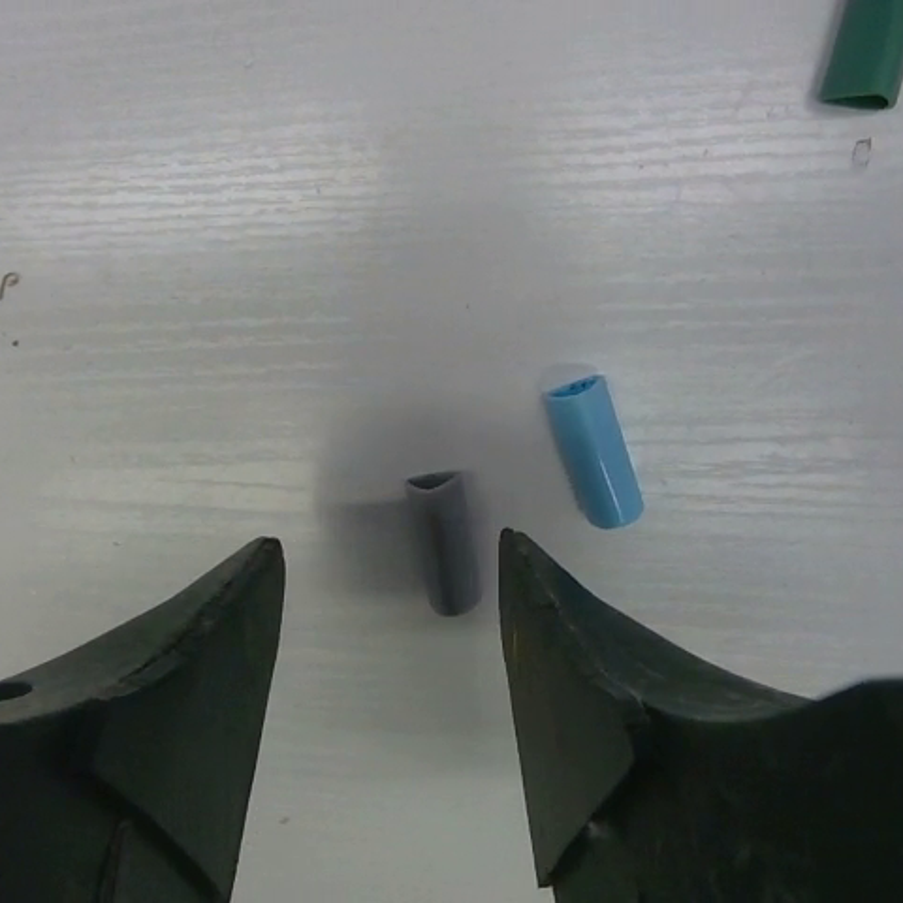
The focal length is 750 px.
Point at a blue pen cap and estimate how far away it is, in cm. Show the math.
Location: (589, 441)
Opposite edges: (572, 383), (616, 527)
Span in pixels = sqrt((616 - 572)**2 + (527 - 383)**2) = 151 px
Physical span ~ 3.2 cm
Depth = focal length * physical span / span in pixels = 750 * 3.2 / 151 = 15.9 cm
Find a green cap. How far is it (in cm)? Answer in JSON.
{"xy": [877, 29], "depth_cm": 12.9}
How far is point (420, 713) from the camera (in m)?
0.183
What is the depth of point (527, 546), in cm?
13.3
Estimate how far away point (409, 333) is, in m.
0.157
